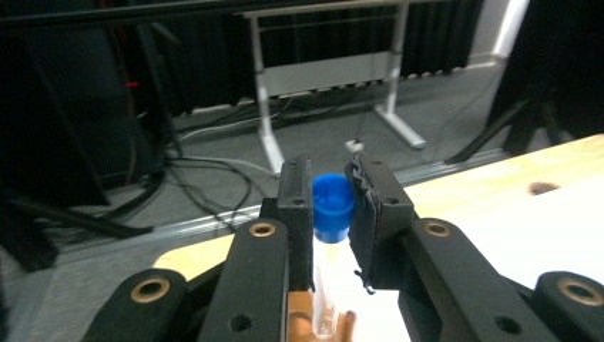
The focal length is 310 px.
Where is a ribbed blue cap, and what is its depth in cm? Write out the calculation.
Position in the image: (332, 193)
Opposite edges: (333, 174), (333, 242)
Apparent size = 242 − 174 = 68 px
Actual size ≈ 2.2 cm
Distance from the camera = focal length × actual size ÷ apparent size = 310 × 2.2 ÷ 68 = 10.0 cm
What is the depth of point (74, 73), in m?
1.040
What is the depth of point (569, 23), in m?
1.113
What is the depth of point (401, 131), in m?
1.681
